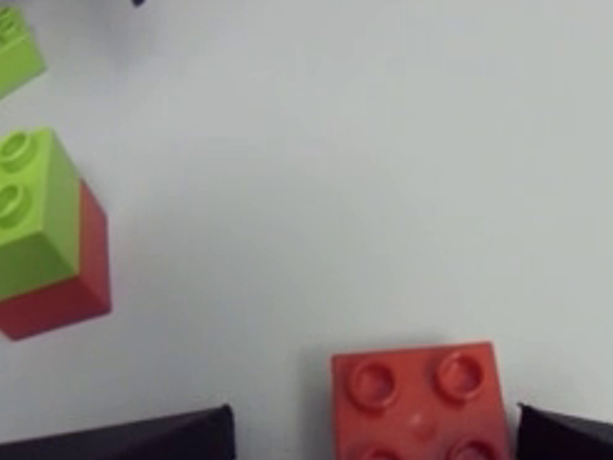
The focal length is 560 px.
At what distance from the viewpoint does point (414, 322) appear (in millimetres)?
128

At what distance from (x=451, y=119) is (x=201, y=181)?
0.247ft

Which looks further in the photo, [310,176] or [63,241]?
[310,176]

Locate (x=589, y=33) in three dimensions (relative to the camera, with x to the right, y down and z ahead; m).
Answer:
(0.103, -0.077, 0.184)

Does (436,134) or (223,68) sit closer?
(436,134)

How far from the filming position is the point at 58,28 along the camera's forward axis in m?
0.222

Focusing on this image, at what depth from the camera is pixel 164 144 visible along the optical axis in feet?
0.557

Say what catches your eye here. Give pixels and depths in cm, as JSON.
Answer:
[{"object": "loose red brick", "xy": [423, 429], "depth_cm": 9.5}]

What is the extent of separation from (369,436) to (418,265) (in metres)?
0.052

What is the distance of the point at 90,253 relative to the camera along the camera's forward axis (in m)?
0.134

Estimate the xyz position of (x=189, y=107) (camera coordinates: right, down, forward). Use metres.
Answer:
(-0.039, -0.040, 0.178)

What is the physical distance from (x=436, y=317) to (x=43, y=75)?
17.6cm

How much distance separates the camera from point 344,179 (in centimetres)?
15.4

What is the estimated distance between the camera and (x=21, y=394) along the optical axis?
0.422 feet

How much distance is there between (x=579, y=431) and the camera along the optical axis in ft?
0.269

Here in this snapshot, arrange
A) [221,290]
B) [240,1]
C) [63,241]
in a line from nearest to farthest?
[63,241] → [221,290] → [240,1]

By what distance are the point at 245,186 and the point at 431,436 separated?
88 millimetres

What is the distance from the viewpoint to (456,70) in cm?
17.6
